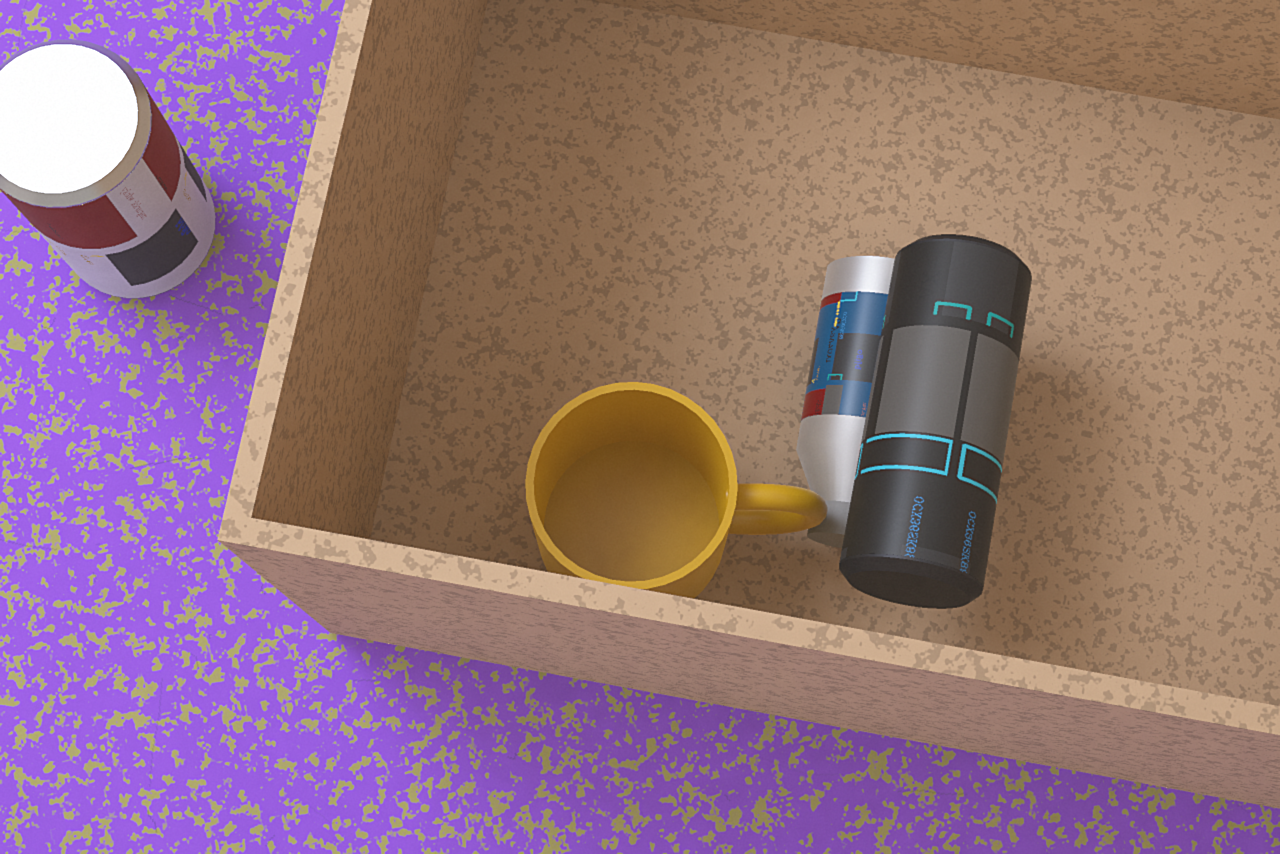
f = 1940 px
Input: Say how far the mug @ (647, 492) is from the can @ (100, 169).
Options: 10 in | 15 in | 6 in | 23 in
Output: 10 in
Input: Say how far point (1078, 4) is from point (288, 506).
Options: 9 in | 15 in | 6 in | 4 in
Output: 15 in
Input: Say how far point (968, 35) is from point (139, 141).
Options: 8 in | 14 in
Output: 14 in
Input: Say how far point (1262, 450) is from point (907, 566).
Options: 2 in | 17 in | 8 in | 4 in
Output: 8 in
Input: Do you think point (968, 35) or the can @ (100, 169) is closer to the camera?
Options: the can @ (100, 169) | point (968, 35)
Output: the can @ (100, 169)
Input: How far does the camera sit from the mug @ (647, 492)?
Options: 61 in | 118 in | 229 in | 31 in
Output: 31 in
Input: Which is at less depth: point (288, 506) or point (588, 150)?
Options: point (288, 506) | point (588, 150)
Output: point (288, 506)
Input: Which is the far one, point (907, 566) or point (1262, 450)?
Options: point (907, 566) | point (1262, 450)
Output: point (1262, 450)
